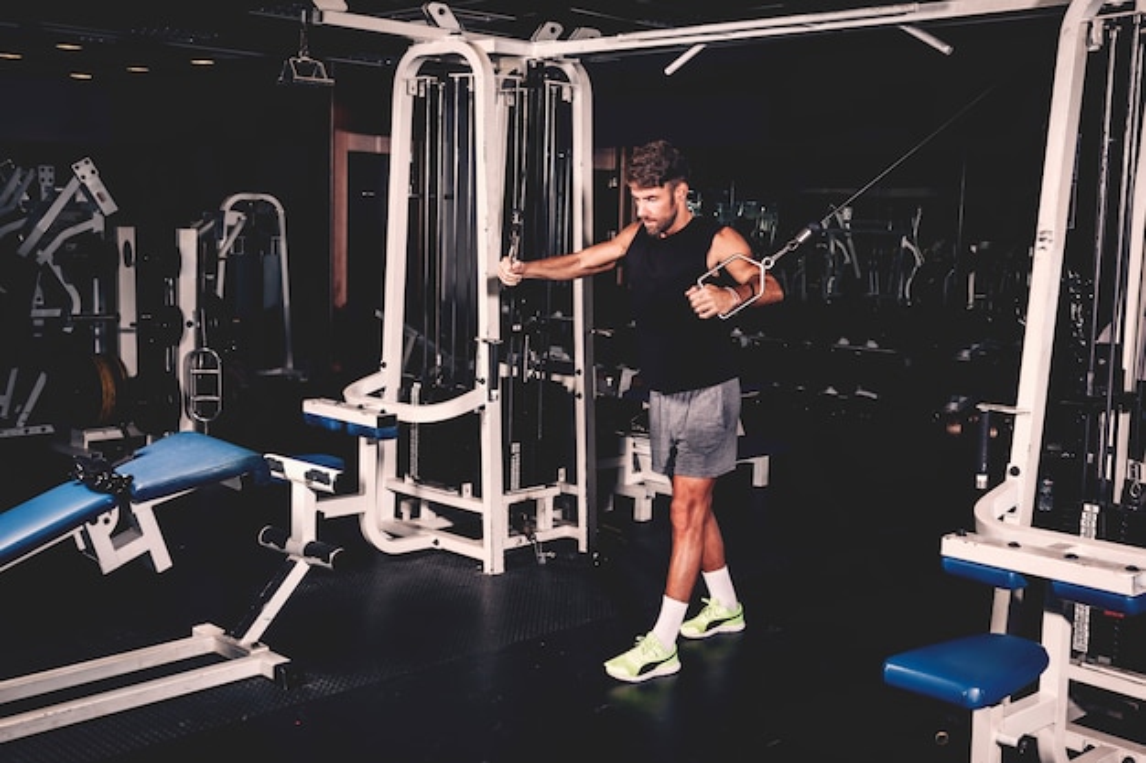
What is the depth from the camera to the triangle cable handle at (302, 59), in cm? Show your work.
Edge pixels: (307, 10), (307, 85)
Real size across the view ≈ 23.1 cm
Size in the image = 85 − 10 = 75 px
Focal length ≈ 1220 px
Depth = focal length × real size ÷ size in the image = 1220 × 23.1 ÷ 75 = 375.8 cm
